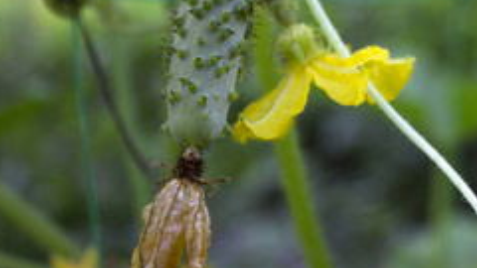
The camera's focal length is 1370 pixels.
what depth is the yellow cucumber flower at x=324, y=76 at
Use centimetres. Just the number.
27.2
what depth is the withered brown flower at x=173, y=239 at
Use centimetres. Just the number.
25.2
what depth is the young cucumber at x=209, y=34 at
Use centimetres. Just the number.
25.8
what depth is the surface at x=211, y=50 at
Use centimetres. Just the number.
25.8
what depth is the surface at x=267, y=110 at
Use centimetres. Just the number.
26.7
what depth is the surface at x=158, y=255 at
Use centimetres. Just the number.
25.2
